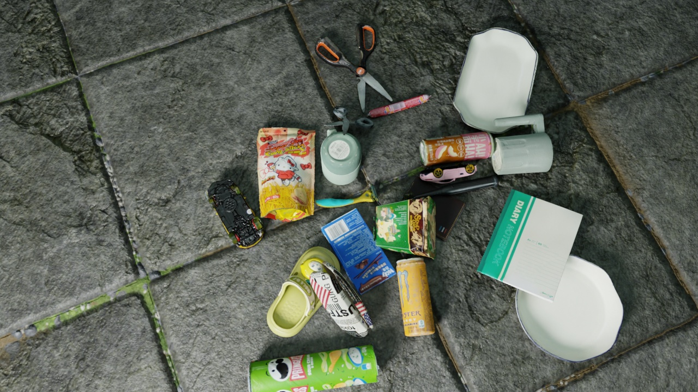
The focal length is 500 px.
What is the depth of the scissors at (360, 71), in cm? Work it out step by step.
Opposite edges: (361, 24), (389, 100)
Actual span parallel to the image plane ≈ 18.5 cm
Span in pixels = √((389 - 361)² + (100 - 24)²) = 81 px
Depth = focal length · actual span / span in pixels = 500 · 18.5 / 81 = 114.2 cm
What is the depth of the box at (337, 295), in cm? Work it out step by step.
Opposite edges: (313, 263), (365, 336)
Actual span parallel to the image plane ≈ 16.8 cm
Span in pixels = √((365 - 313)² + (336 - 263)²) = 90 px
Depth = focal length · actual span / span in pixels = 500 · 16.8 / 90 = 93.3 cm
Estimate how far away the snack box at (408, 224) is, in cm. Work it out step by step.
Opposite edges: (428, 196), (429, 257)
Actual span parallel to the image plane ≈ 12.1 cm
Span in pixels = √((429 - 428)² + (257 - 196)²) = 61 px
Depth = focal length · actual span / span in pixels = 500 · 12.1 / 61 = 99.2 cm
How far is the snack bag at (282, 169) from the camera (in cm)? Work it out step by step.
Opposite edges: (286, 127), (286, 222)
Actual span parallel to the image plane ≈ 19.7 cm
Span in pixels = 222 - 127 = 95 px
Depth = focal length · actual span / span in pixels = 500 · 19.7 / 95 = 103.7 cm
